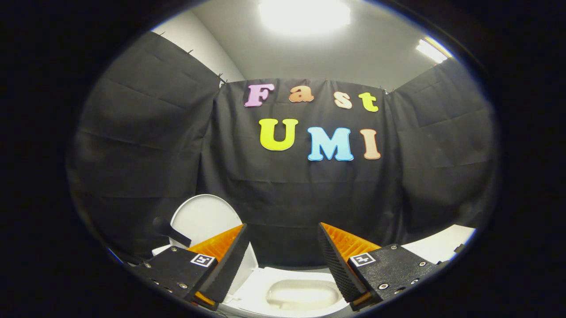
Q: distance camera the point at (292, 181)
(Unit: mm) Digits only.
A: 1056
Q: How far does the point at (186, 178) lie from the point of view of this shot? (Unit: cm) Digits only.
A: 94.3
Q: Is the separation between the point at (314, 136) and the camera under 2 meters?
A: Yes.
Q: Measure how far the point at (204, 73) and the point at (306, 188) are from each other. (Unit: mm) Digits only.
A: 1575
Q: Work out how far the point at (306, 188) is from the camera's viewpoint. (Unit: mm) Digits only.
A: 1039
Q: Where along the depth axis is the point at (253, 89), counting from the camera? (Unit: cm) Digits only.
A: 127.7
